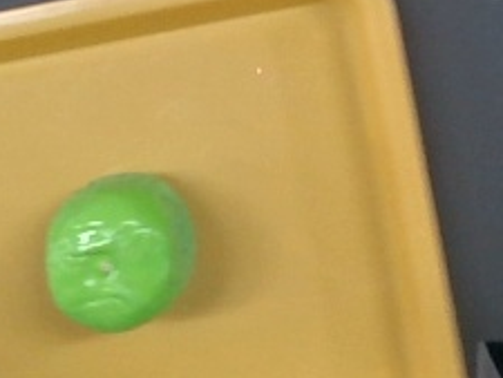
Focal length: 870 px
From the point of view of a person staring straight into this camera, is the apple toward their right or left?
right
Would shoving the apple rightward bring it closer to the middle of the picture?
yes
